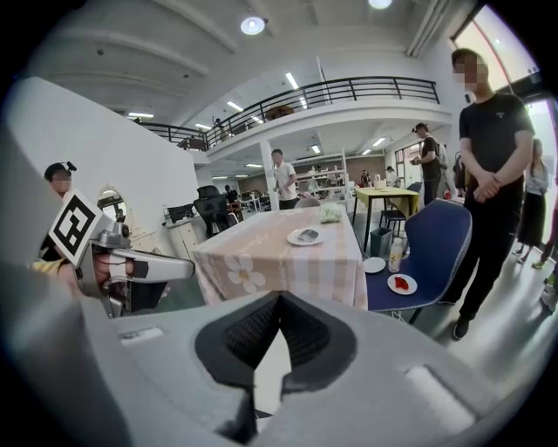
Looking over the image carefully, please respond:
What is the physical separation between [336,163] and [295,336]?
420.9 centimetres

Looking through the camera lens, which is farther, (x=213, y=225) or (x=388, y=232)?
(x=213, y=225)

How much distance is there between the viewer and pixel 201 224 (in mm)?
2059

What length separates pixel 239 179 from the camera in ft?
16.728

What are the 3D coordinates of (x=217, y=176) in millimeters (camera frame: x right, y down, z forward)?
(-2470, -1856, 4746)

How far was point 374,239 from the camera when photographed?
53.02 inches

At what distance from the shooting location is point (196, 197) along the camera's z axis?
7.739 feet

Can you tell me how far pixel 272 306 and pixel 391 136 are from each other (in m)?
5.571

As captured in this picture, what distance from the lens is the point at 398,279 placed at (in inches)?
19.24

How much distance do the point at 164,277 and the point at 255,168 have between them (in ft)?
17.129

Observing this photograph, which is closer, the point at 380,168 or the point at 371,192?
the point at 371,192

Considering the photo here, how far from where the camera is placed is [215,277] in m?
0.532

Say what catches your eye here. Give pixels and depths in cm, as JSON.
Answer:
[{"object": "plate", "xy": [305, 237], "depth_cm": 44.0}]

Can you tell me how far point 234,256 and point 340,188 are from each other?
333.0 centimetres

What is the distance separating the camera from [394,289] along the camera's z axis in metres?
0.459

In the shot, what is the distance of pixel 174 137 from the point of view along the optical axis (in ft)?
10.066

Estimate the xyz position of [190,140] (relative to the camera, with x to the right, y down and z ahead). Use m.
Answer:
(-3.108, -2.903, 3.590)
